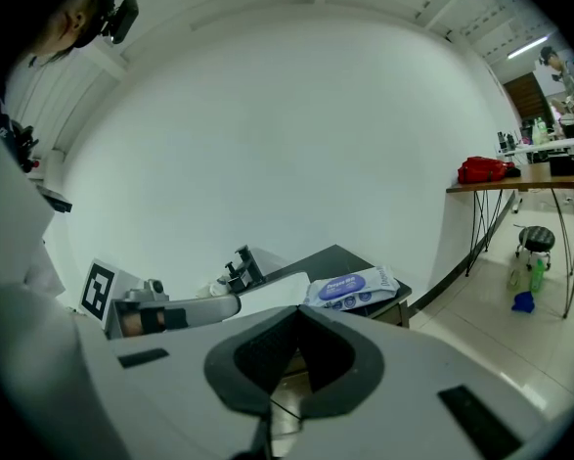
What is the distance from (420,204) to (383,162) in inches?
13.69

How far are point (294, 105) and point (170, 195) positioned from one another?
2.549ft

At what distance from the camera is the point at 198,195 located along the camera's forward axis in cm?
65.4

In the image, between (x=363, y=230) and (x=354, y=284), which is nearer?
(x=354, y=284)

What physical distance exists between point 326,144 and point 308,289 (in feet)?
2.167

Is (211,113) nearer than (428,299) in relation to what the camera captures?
Yes

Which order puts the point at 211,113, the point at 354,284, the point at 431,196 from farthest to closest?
1. the point at 431,196
2. the point at 211,113
3. the point at 354,284

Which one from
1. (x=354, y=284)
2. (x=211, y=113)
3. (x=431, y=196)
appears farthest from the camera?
(x=431, y=196)

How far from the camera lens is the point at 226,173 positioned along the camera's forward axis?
650 millimetres

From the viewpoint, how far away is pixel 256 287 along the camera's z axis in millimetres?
612

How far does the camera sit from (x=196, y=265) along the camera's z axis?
687mm

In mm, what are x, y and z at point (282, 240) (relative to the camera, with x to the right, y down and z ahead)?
(-23, 48, 691)

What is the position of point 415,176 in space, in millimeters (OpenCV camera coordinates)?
(749, -325, 669)

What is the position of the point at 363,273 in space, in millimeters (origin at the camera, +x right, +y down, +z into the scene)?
(175, 100, 306)

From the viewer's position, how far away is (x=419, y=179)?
670 millimetres

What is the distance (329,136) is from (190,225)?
2.678 ft

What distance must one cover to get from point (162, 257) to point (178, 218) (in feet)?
0.808

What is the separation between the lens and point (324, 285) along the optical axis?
351mm

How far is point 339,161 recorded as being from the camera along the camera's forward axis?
2.179 ft

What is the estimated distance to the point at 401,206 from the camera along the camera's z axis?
2.241ft

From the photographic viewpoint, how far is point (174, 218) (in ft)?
2.173

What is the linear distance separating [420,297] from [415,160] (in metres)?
0.905

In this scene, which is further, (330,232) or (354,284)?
(330,232)
